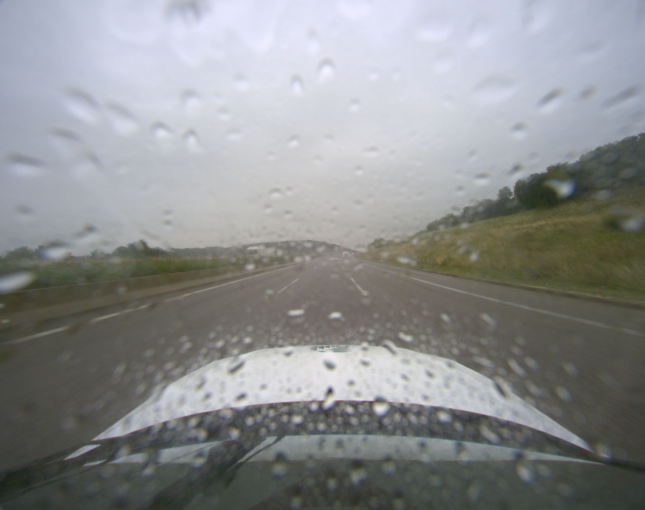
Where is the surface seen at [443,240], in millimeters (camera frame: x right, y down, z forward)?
(16451, -1781, 34055)

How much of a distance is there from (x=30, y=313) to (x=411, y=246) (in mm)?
46284

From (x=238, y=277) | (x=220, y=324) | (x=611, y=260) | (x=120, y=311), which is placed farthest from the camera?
(x=238, y=277)

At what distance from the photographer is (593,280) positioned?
417 inches

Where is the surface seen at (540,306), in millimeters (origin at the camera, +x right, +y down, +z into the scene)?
(5964, 1464, 6733)

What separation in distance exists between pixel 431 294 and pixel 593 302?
4.45 metres

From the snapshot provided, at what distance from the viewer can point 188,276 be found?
12206 mm

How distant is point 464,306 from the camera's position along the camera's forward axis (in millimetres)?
6897

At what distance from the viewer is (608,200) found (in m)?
21.2

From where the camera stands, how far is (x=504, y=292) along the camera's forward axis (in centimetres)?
917

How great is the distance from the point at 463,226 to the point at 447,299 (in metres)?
42.7

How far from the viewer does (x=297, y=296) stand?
8.92 meters

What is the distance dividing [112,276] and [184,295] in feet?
7.86

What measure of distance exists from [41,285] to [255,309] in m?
5.89

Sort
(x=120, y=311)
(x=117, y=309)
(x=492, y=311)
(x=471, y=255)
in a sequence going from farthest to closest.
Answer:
(x=471, y=255) > (x=117, y=309) > (x=120, y=311) > (x=492, y=311)

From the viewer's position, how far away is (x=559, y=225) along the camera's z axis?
16.2 metres

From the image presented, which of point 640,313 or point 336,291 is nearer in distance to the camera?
point 640,313

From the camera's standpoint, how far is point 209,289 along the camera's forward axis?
11.3 metres

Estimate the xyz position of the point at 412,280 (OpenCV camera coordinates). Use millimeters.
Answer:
(4871, 1523, 13704)

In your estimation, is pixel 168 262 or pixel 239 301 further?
pixel 168 262

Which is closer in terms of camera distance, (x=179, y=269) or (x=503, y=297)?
(x=503, y=297)

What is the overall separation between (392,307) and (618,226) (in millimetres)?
15050

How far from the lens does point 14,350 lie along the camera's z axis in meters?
4.08
